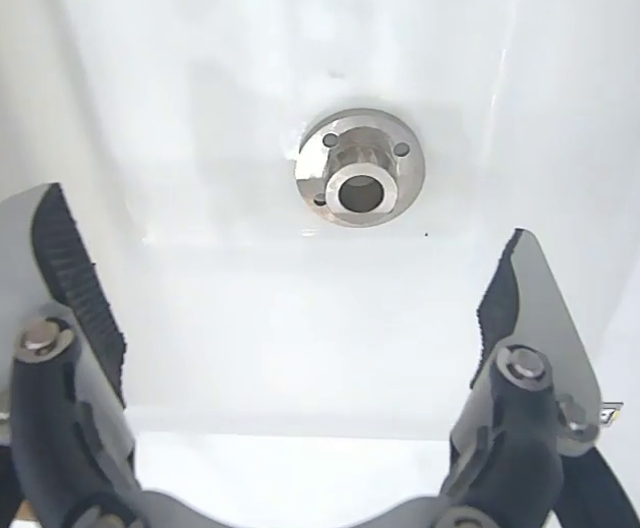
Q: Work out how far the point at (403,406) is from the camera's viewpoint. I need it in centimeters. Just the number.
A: 33.3
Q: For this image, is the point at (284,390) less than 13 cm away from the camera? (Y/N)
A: N
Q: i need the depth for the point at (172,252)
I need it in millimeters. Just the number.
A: 252
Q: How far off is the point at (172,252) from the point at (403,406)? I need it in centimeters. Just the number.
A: 18.4
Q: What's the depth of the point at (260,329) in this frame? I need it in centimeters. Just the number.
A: 28.7
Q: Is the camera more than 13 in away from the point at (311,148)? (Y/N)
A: N
